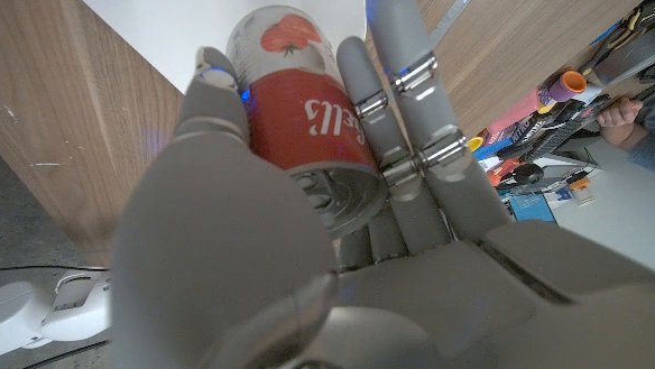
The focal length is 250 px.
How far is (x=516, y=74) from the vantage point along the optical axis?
1.355 ft

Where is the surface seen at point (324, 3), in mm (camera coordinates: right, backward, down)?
(-3, -241, -156)

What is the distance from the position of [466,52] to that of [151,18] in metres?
0.364

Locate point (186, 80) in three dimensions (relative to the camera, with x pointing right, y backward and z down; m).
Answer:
(-0.149, -0.263, -0.101)

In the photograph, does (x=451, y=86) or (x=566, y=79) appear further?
(x=566, y=79)

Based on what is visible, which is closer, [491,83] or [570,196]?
[491,83]

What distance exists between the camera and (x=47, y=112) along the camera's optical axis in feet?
0.884

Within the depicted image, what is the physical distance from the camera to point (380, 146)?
0.109 metres

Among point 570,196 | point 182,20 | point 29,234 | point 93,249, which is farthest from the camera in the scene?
point 570,196

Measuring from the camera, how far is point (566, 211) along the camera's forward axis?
1.729 m

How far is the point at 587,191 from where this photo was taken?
1649 mm

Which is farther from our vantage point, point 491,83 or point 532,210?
point 532,210

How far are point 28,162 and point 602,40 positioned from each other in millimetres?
1103

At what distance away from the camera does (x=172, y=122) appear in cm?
32.0

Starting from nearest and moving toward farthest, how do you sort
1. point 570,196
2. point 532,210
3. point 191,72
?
point 191,72, point 532,210, point 570,196

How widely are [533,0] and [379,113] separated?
1.133 feet

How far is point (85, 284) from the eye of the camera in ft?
1.189

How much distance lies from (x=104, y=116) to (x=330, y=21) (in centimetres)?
27.8

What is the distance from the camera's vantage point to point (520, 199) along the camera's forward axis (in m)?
1.520

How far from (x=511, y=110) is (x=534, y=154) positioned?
0.523 m

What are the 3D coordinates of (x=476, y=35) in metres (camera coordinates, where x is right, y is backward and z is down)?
(0.189, -0.332, -0.175)

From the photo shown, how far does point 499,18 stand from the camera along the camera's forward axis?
320 mm
